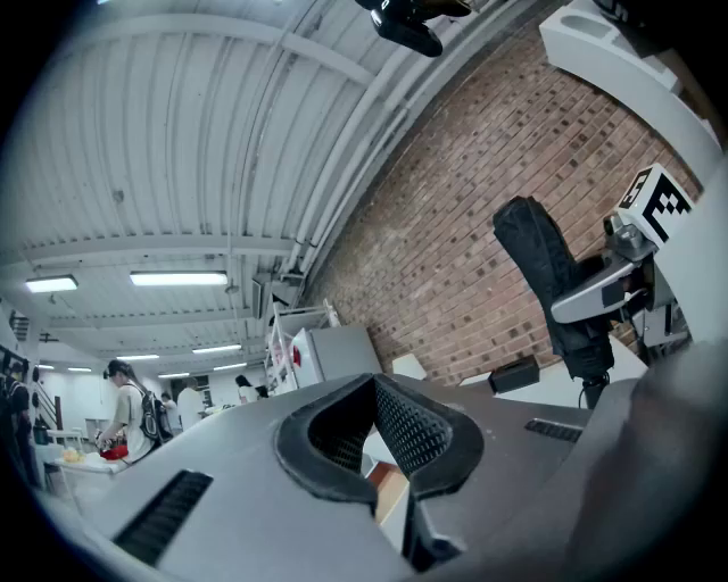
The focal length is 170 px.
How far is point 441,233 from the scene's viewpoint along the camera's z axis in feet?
3.115

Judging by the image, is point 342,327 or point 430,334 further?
point 342,327

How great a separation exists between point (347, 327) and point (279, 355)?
3.246ft

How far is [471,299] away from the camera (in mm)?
839

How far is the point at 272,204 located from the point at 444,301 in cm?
186.9

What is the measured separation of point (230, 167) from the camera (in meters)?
1.076

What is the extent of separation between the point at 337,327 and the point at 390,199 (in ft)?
3.563

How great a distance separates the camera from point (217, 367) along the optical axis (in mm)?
3408

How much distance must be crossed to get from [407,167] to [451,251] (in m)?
0.730

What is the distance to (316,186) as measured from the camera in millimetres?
1276

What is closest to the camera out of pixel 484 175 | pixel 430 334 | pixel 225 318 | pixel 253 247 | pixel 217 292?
pixel 484 175

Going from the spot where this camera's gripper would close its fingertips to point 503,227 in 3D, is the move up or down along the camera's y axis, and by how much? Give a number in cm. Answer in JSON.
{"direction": "up", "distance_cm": 12.6}

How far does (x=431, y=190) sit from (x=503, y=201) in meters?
0.451

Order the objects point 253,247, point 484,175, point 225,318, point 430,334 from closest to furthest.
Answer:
point 484,175, point 430,334, point 253,247, point 225,318

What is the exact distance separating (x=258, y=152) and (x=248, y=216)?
0.710 meters

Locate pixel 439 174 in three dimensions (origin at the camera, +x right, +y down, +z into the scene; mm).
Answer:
(456, -730, 917)

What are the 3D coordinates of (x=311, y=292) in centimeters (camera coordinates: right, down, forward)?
(-84.8, 4.1, 253.1)

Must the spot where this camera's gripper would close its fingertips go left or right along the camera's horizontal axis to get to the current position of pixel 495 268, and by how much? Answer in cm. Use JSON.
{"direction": "right", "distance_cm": 62.7}

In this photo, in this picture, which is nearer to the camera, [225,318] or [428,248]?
[428,248]

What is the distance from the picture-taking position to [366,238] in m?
1.488

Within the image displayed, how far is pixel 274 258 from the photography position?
227.7 centimetres

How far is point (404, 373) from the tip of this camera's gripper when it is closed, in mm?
990

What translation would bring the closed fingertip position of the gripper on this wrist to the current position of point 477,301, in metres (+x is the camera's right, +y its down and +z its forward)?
(0.572, 0.009, 0.706)

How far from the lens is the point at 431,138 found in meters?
0.913

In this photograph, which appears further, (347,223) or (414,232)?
(347,223)

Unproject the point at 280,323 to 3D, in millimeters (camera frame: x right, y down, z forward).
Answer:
(-852, 329, 1570)

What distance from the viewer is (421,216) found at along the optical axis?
1.050 meters
